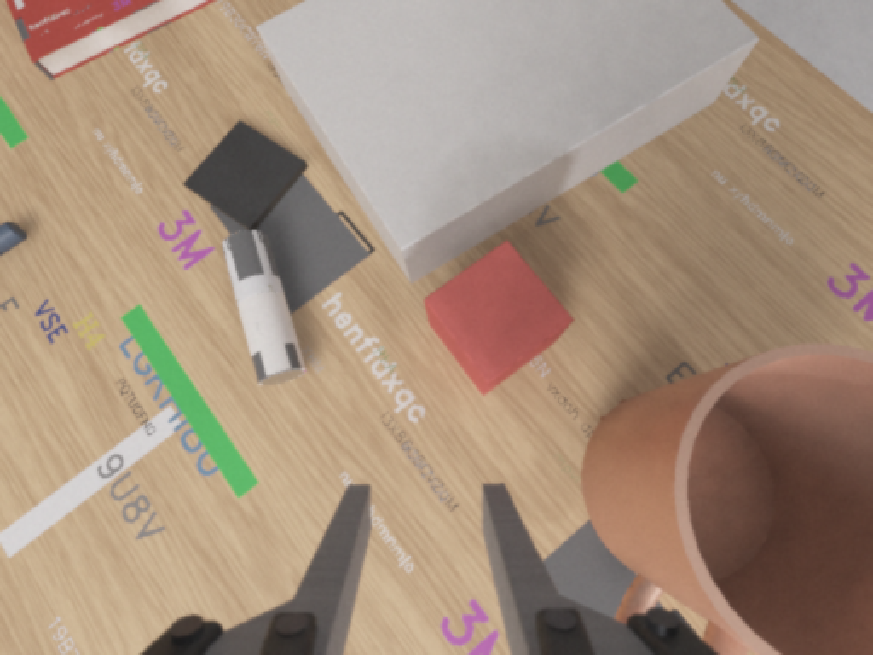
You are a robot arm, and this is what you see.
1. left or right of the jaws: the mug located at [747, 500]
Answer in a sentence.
To line up with the mug located at [747, 500], the gripper must shift right.
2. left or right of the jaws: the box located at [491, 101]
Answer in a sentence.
Aligning the TCP with the box located at [491, 101] requires a shift to the right.
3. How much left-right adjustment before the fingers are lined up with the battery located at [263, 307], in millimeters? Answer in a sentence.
Relative to the jaws, the side-to-side position of the battery located at [263, 307] is 72 mm to the left.
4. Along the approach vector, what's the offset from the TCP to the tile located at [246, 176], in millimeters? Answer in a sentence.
Counting only the direction the gripper points, the tile located at [246, 176] is ahead of the jaw tips by 135 mm.
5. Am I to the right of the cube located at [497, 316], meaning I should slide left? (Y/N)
N
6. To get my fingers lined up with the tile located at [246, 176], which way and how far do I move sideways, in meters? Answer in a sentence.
The sideways correction needed to align the end effector with the tile located at [246, 176] is 0.091 m to the left.
